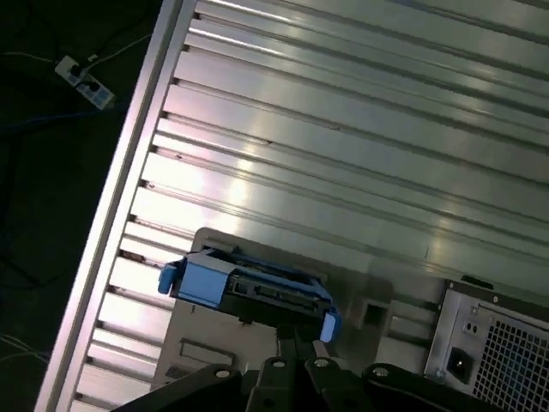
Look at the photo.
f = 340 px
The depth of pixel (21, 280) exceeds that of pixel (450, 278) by 83.1 centimetres.
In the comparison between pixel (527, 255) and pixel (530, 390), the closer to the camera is pixel (530, 390).
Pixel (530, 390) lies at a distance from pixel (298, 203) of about 24.3 centimetres.
